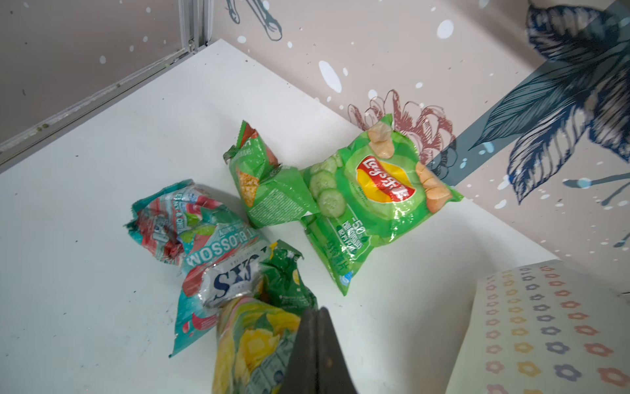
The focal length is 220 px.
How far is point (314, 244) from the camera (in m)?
0.295
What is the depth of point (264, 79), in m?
0.431
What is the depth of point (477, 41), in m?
0.344
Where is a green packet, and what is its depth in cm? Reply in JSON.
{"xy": [274, 193], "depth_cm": 22.9}
